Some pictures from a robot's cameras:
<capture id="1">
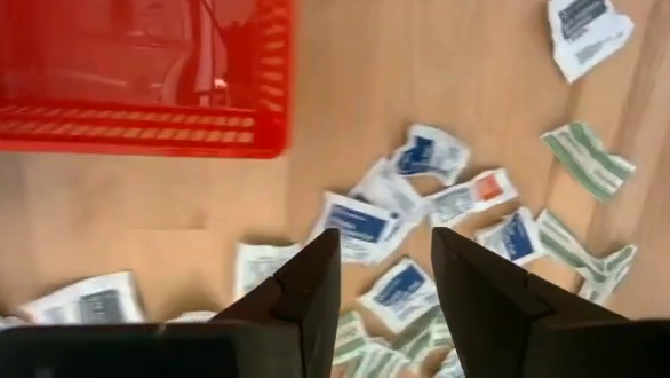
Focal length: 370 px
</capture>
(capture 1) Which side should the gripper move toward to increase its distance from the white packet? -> left
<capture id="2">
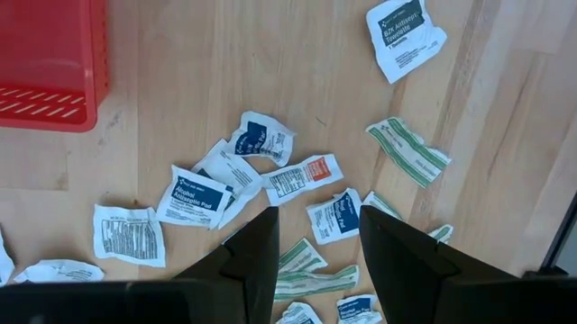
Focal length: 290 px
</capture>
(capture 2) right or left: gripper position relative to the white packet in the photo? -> left
